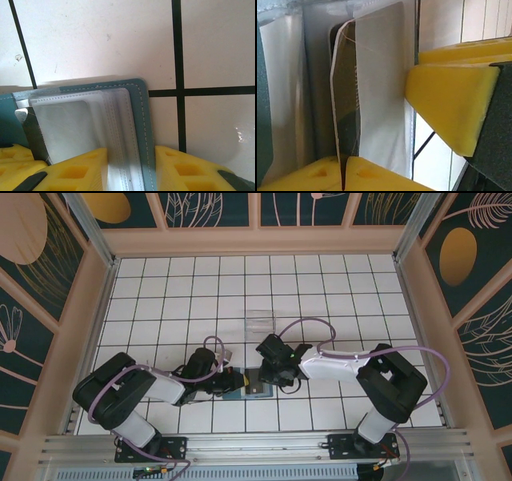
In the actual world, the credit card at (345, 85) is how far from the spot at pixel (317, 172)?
Best guess: 1.1 inches.

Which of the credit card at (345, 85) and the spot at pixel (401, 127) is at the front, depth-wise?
The credit card at (345, 85) is in front.

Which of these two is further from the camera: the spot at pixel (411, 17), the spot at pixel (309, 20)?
The spot at pixel (411, 17), it's more distant.

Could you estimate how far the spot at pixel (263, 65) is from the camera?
The depth is 2.7 inches.

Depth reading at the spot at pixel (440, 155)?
I'd estimate 10.2 inches.

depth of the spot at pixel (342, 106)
Around 3.7 inches.

